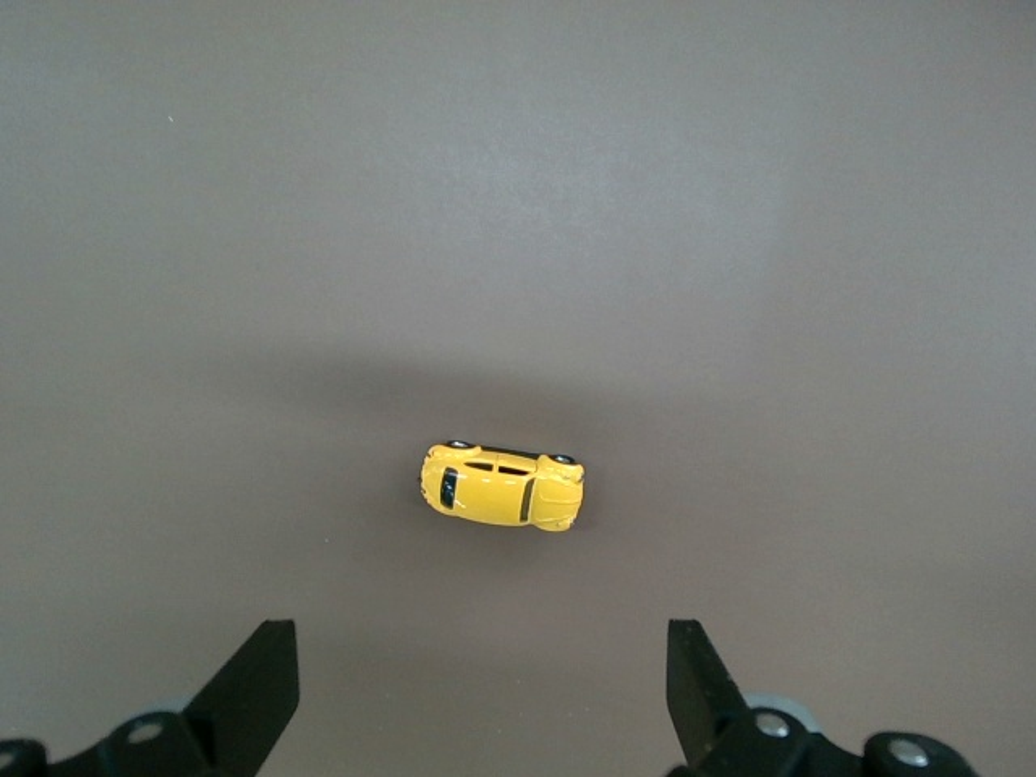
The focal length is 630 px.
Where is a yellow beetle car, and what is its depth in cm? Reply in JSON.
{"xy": [483, 484], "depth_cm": 38.5}
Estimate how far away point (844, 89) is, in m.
0.378
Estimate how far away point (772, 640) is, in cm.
44.6
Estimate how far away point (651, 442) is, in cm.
41.9
